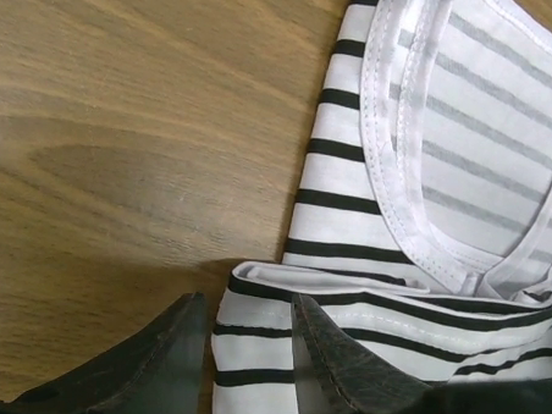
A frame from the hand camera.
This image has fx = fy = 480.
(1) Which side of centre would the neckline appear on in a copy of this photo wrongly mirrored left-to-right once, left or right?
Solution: Left
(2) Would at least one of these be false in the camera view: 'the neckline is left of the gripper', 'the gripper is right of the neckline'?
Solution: Yes
